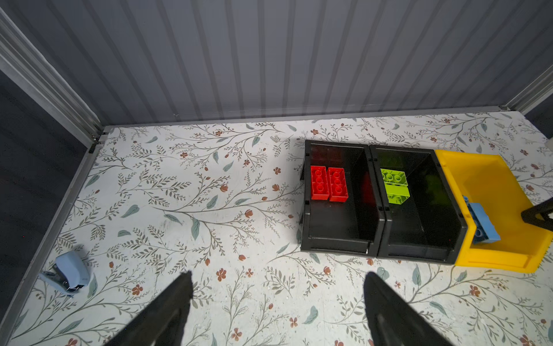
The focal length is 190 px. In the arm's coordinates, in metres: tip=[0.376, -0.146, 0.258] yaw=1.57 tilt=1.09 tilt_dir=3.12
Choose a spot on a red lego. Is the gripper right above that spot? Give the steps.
Red lego: pixel (337, 174)
Spot straight below the gripper: (271, 308)
Gap right in the image: about 0.128 m
Gap up in the image: about 0.206 m
Image right, in the arm's axes = (cos(yaw), sin(yaw)) = (cos(1.57), sin(1.57)) = (0.001, 1.000)
Image up, in the arm's axes = (-sin(yaw), cos(yaw)) = (-1.000, 0.001)
Move = gap right * image right + gap up * image up = 0.128 * (0.001, 1.000) + 0.206 * (-1.000, 0.001) = (-0.206, 0.128) m
Target = tip + move = (0.376, -0.146) + (-0.206, 0.128) = (0.170, -0.018) m
Length of the move = sqrt((-0.206)^2 + 0.128^2) = 0.243 m
Lined up (within 0.02 m)? 0.243 >= 0.02, so no
